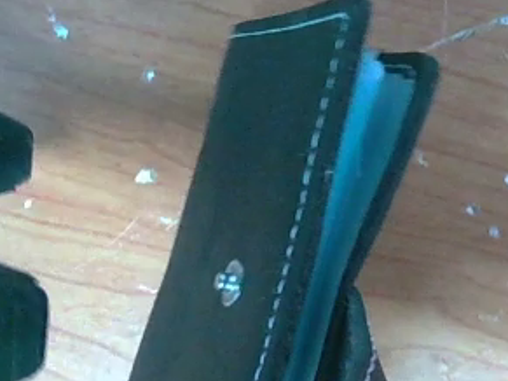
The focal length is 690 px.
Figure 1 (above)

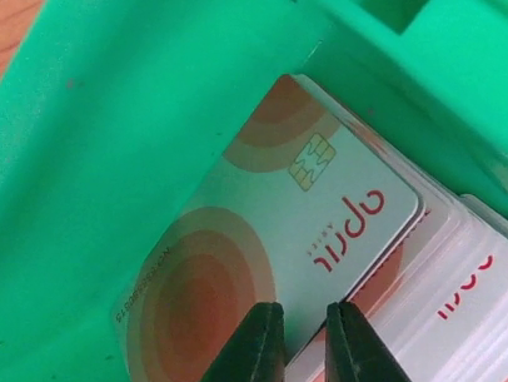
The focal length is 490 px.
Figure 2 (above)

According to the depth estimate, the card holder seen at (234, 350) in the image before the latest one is 11.7 centimeters from the camera.
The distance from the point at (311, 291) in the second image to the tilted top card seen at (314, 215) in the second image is 1.6 centimeters.
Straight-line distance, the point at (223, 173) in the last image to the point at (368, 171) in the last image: 4.1 centimeters.
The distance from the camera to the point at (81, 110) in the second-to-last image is 20.0 centimeters.
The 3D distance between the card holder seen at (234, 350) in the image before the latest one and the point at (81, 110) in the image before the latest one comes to 10.6 centimeters.
